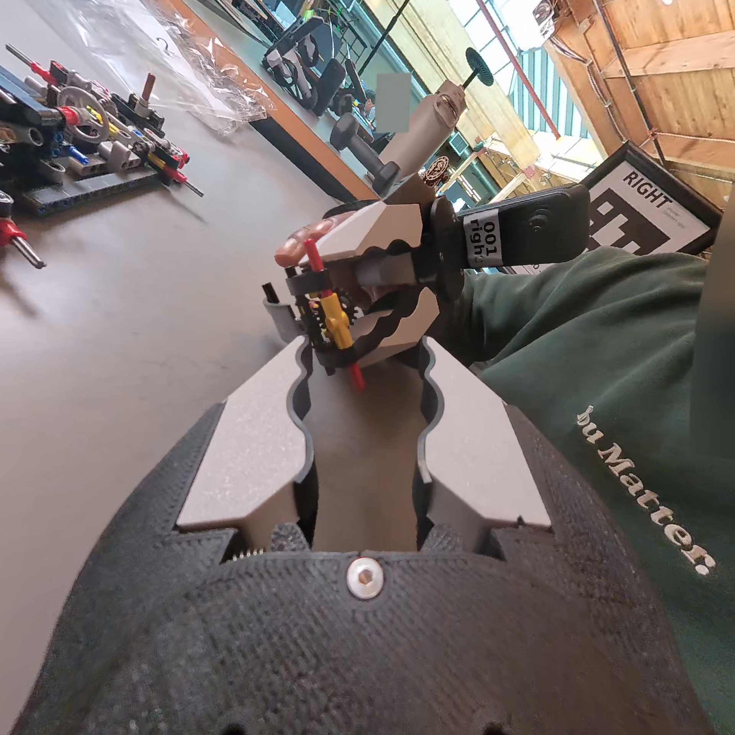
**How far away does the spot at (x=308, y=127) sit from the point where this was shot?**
Somewhere near 55.6 cm.

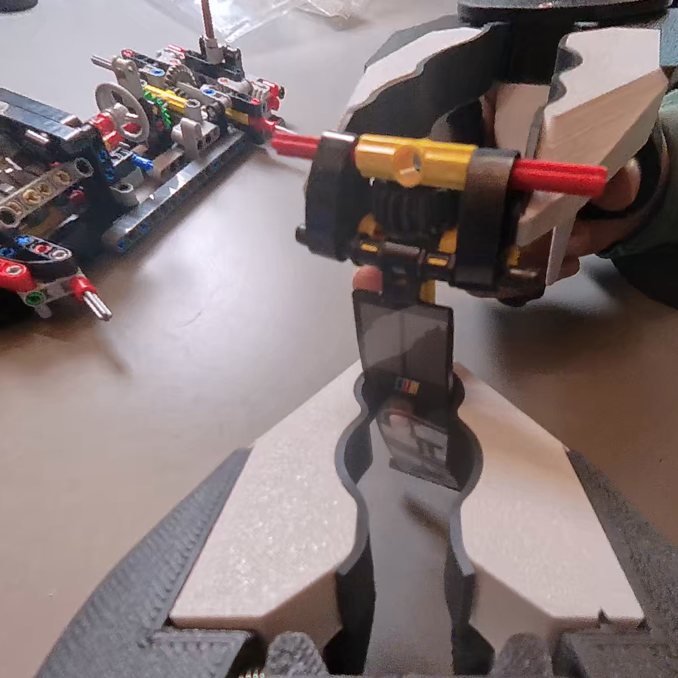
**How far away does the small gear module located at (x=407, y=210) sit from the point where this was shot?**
Somewhere near 9.6 cm.

